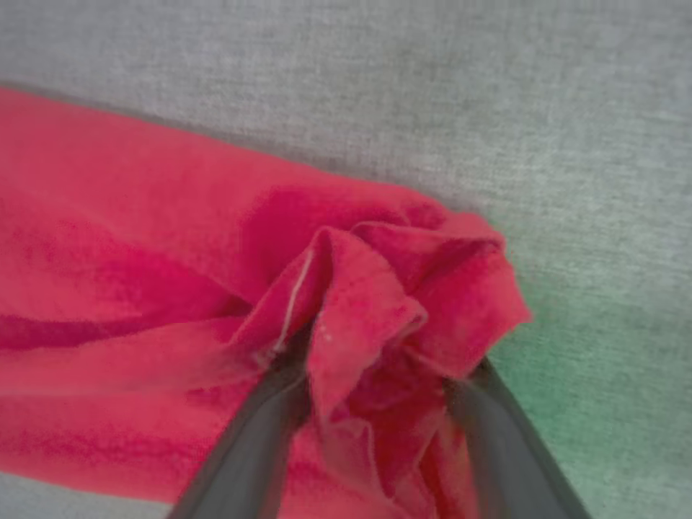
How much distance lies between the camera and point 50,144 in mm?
98

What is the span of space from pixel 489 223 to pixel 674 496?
0.291 ft

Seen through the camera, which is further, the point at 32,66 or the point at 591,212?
the point at 32,66

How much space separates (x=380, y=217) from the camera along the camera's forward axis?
0.278ft

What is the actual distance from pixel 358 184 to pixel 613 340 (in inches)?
2.92

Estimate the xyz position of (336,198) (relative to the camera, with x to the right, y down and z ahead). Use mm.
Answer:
(-2, -14, 84)

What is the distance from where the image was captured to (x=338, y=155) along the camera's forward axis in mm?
90

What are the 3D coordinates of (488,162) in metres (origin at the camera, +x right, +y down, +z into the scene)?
(0.034, -0.023, 0.083)

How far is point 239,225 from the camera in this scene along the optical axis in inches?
3.50

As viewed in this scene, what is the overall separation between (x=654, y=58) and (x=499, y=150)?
0.040 meters

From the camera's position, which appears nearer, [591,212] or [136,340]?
[591,212]

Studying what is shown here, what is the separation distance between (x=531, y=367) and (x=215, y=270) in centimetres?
8.5

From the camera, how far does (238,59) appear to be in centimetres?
9.3

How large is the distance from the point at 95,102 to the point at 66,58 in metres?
0.016

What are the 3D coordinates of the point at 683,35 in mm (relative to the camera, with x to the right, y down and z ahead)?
(77, -51, 72)

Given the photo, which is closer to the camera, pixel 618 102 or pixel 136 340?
pixel 618 102

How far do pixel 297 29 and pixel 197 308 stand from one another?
78 millimetres

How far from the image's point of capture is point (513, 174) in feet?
0.270

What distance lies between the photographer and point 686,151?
74mm

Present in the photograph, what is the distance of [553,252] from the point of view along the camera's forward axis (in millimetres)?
83

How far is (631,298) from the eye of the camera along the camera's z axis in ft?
0.264
